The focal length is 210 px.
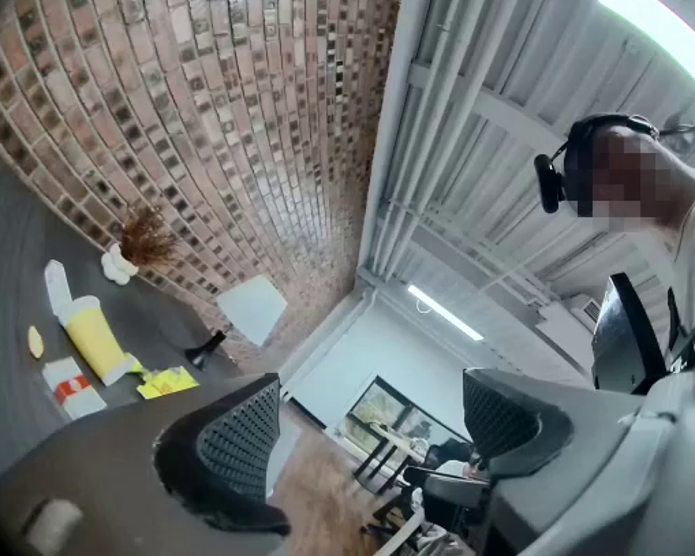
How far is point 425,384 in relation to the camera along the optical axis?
10.868ft

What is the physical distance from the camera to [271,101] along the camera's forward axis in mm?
668

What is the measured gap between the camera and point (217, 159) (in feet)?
2.27

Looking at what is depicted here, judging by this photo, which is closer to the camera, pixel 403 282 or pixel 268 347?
pixel 268 347

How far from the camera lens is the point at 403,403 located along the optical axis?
3279mm

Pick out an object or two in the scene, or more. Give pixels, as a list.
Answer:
- cup (94, 336)

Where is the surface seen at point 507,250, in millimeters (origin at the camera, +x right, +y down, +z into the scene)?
(1708, -281, 1826)

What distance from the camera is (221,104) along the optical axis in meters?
0.55

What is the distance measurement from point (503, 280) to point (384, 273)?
1869 millimetres

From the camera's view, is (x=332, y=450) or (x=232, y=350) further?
(x=332, y=450)

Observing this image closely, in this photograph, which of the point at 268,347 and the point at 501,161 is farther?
the point at 268,347

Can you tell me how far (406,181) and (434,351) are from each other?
10.190 ft

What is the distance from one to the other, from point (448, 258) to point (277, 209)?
6.563 feet

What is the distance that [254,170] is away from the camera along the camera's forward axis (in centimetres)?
86.2

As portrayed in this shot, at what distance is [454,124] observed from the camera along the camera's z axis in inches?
41.63

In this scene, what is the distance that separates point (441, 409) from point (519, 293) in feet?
8.48

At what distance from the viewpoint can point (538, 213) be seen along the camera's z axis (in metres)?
1.34

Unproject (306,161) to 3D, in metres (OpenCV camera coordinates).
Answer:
(-0.244, -0.656, 1.073)
